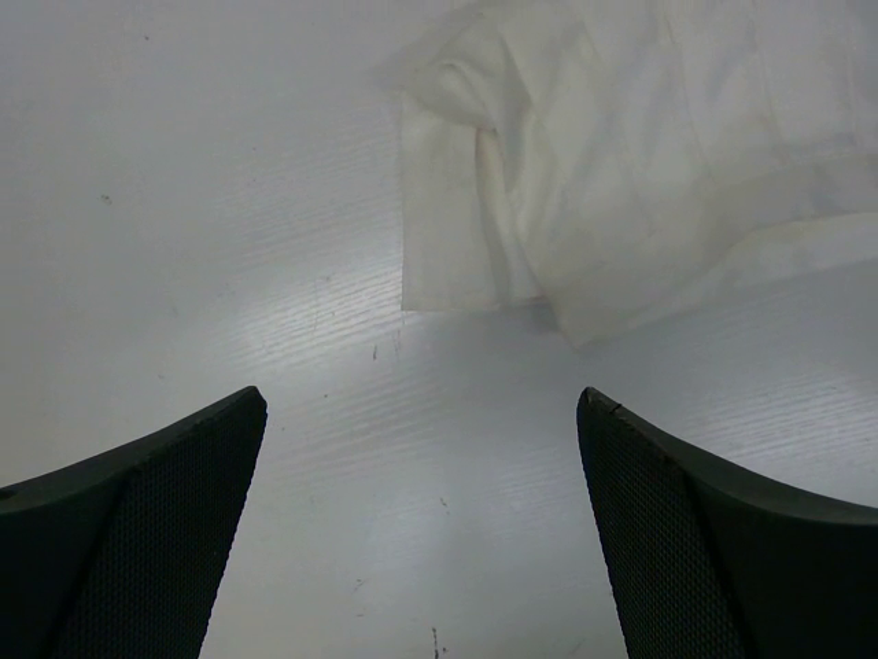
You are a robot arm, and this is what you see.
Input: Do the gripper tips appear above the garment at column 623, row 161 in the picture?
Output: No.
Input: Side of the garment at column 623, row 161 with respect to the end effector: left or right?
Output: Right.
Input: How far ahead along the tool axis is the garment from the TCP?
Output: Approx. 0.188m.
